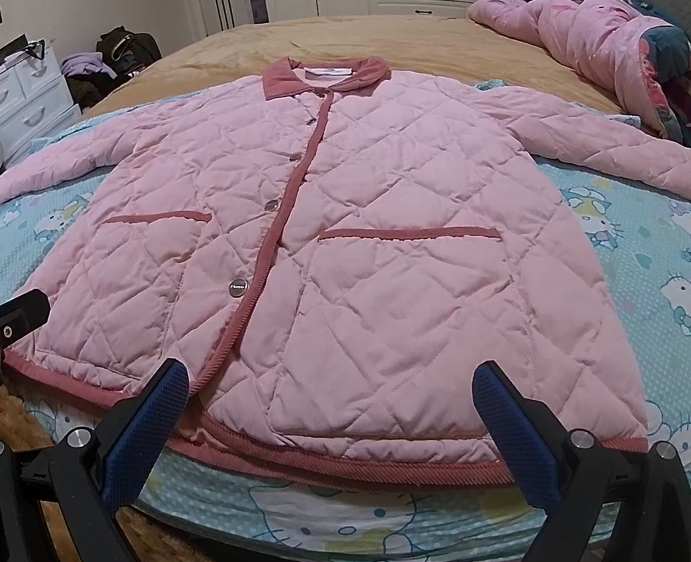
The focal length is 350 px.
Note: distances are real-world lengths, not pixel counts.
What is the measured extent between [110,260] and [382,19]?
157.1cm

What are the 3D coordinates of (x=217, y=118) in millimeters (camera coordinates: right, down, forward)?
(-198, -252, 478)

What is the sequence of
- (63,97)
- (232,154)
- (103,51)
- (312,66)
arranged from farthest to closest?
(103,51) > (63,97) > (312,66) > (232,154)

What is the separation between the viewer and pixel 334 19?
1291 mm

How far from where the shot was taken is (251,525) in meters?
0.187

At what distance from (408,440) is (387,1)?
2.796 meters

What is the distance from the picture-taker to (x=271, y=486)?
19.2 centimetres

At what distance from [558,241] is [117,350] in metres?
0.353

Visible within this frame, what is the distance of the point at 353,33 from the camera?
1.006 metres

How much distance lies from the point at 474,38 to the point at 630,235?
107.1cm

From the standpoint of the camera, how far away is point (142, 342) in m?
0.221

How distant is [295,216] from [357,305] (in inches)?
4.74

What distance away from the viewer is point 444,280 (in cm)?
23.1

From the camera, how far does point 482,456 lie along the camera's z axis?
0.529 feet

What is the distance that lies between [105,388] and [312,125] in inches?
15.52

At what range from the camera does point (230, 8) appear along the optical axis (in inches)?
90.85

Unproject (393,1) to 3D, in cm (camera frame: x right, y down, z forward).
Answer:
(37.9, -203.6, 195.4)

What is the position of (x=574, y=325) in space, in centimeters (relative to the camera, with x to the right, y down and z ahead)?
(14.8, 3.0, 19.0)

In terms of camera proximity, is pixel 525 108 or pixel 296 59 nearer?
pixel 525 108

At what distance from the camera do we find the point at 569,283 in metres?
0.215

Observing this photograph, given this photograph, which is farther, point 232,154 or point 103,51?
point 103,51

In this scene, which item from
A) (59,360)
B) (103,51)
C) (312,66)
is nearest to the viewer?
(59,360)

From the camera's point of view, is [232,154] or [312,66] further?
[312,66]
